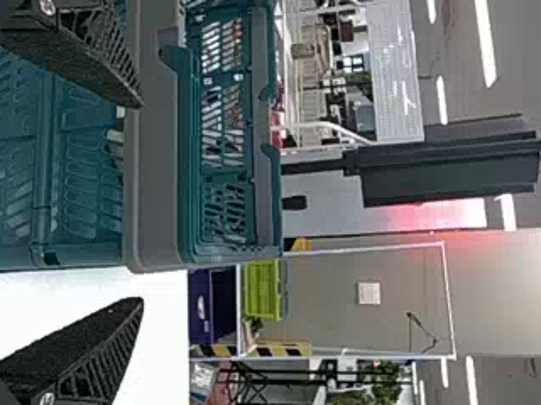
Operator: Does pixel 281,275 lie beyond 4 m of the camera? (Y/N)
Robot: N
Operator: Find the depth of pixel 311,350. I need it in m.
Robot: 2.17
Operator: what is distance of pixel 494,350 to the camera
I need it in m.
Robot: 1.94
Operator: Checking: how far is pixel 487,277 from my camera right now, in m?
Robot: 2.00
